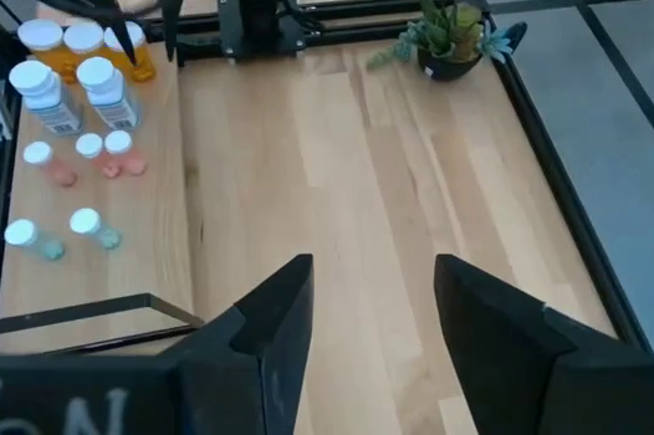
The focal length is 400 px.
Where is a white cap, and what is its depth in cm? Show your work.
Location: (39, 31)
Edges: (18, 34), (62, 34)
Size in the image = 62 - 18 = 44 px
Actual size: about 5.1 cm
Distance = focal length * actual size / size in the image = 400 * 5.1 / 44 = 46.4 cm
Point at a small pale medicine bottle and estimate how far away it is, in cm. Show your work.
Location: (25, 236)
Edges: (7, 227), (64, 250)
Size in the image = sqrt((64 - 7)^2 + (250 - 227)^2) = 61 px
Actual size: about 6.1 cm
Distance = focal length * actual size / size in the image = 400 * 6.1 / 61 = 40.0 cm
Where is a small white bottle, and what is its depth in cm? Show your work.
Location: (111, 97)
Edges: (90, 59), (127, 128)
Size in the image = sqrt((127 - 90)^2 + (128 - 59)^2) = 78 px
Actual size: about 8.9 cm
Distance = focal length * actual size / size in the image = 400 * 8.9 / 78 = 45.6 cm
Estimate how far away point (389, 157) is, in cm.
57.0
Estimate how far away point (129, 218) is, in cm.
46.3
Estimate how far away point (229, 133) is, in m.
0.568
